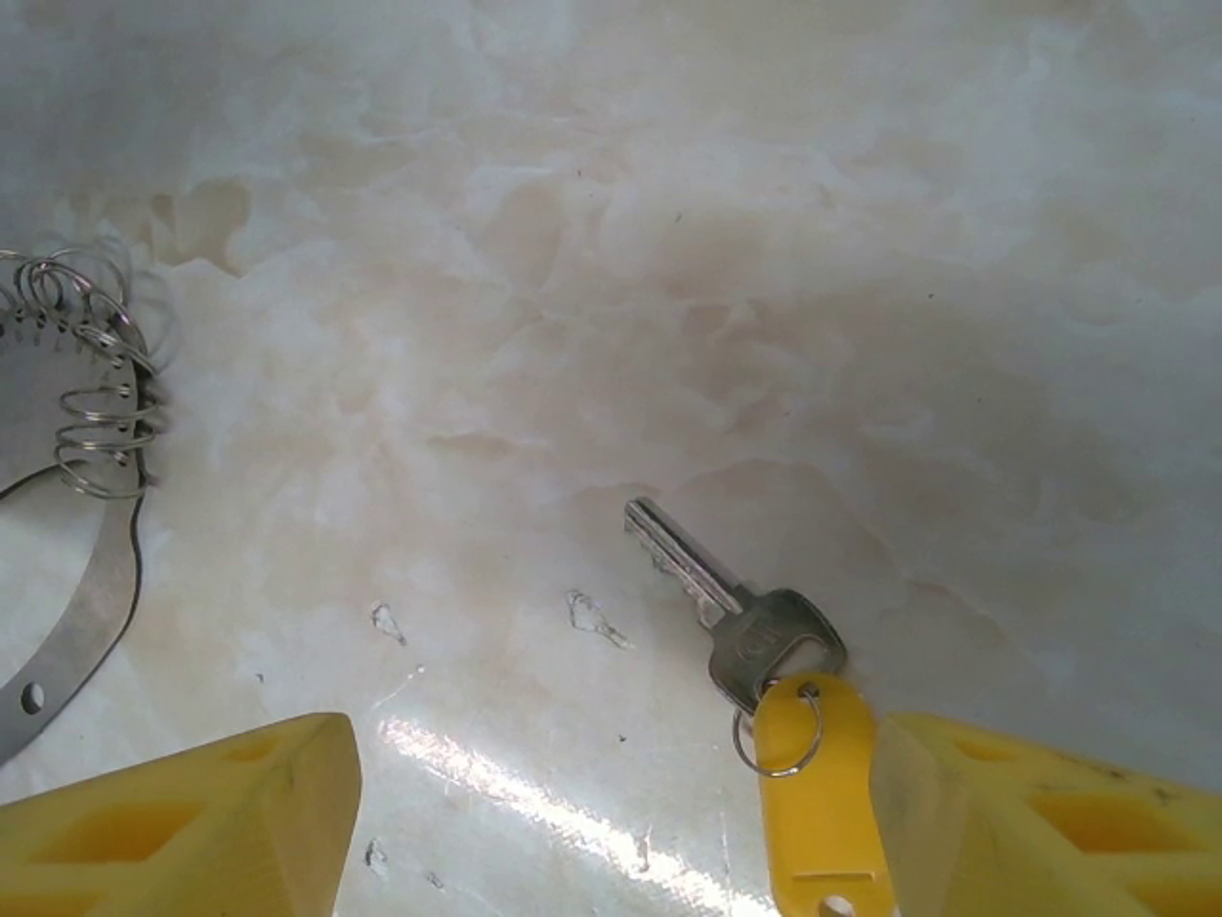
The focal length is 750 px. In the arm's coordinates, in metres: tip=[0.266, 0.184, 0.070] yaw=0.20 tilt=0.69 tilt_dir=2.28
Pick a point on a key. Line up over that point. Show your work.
Key: at (770, 640)
Spot straight below the gripper: (723, 683)
Gap right in the image ≈ 0.009 m
Gap up in the image ≈ 0.009 m
Image right, in the arm's axes = (cos(yaw), sin(yaw)) = (cos(0.20), sin(0.20)) = (0.980, 0.199)
Image up, in the arm's axes = (-sin(yaw), cos(yaw)) = (-0.199, 0.980)
Move = gap right * image right + gap up * image up = 0.009 * (0.980, 0.199) + 0.009 * (-0.199, 0.980) = (0.007, 0.011) m
Goal = tip + move = (0.266, 0.184) + (0.007, 0.011) = (0.273, 0.195) m
Length of the move = sqrt(0.007^2 + 0.011^2) = 0.013 m
Already lined up (within 0.02 m)? 0.013 < 0.02, so yes
